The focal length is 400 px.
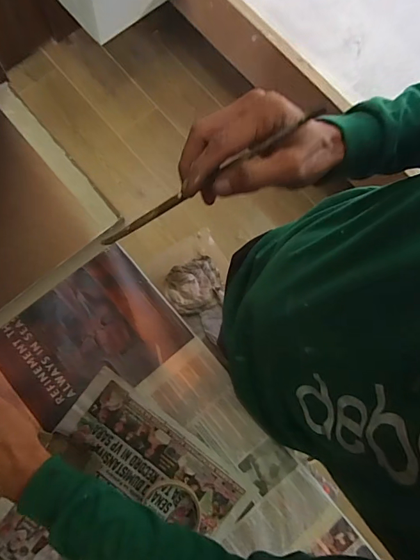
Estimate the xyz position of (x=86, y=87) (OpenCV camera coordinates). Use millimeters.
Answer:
(-528, -778, 1618)

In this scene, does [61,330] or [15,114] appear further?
[61,330]

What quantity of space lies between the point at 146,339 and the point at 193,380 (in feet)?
0.314

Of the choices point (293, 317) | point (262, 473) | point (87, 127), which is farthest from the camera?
point (87, 127)

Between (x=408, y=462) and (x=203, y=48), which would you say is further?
(x=203, y=48)

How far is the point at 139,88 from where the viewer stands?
164.9cm

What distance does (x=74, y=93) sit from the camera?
161.0 centimetres

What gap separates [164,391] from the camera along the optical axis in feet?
1.953

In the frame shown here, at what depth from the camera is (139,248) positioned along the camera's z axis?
54.54 inches

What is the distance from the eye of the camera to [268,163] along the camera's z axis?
0.311 metres

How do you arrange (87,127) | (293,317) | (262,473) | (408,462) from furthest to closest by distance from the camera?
(87,127) > (262,473) > (293,317) > (408,462)

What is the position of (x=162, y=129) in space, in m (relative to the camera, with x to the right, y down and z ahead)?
(-0.211, -0.589, 1.597)

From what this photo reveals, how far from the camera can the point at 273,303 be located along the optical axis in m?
0.442

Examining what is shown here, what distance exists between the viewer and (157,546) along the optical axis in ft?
1.060

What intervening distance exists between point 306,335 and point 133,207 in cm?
113.2

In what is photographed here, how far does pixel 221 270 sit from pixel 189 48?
1.016 m

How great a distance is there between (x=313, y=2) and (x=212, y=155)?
1534 mm

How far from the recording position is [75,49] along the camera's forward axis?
1691 mm

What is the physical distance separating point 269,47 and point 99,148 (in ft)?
2.306

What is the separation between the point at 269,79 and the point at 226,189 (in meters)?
1.137

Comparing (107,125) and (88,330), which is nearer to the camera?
(88,330)

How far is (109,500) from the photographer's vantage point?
1.111ft

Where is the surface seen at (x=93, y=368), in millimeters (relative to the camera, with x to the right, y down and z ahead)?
(-187, 141, 593)
